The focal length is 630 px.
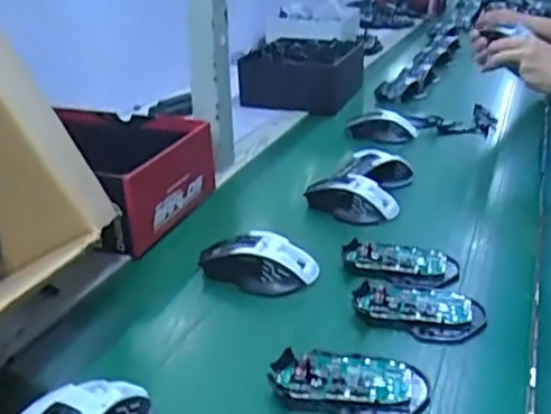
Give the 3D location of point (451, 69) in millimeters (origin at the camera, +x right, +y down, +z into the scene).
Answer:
(412, -322, 1428)

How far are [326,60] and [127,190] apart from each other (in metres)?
0.686

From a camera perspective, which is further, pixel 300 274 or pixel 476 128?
pixel 476 128

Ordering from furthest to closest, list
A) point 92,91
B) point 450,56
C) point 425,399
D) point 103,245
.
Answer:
point 450,56 → point 92,91 → point 103,245 → point 425,399

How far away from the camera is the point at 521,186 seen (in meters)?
0.879

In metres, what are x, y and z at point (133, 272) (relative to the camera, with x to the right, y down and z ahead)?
(-0.152, 0.071, 0.711)

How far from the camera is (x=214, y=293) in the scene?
597mm

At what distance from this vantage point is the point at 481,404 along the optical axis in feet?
1.519

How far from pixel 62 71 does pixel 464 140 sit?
0.667 metres

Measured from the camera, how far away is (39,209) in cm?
48.0

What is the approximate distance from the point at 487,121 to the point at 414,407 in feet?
2.323

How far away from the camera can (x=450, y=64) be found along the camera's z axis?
1433mm

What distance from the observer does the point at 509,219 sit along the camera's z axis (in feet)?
2.902

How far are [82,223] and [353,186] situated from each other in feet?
1.137

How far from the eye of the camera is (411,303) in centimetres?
55.4

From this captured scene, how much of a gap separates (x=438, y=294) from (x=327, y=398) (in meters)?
0.167

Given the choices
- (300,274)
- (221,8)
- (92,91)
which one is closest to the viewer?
(300,274)

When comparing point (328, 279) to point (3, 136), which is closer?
point (3, 136)

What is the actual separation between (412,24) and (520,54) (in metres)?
1.085

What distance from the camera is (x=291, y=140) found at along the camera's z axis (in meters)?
1.010

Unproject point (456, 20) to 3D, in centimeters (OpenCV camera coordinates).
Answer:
(53.7, -55.4, 181.6)

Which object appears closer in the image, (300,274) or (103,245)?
(300,274)

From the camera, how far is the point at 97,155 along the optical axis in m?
0.842
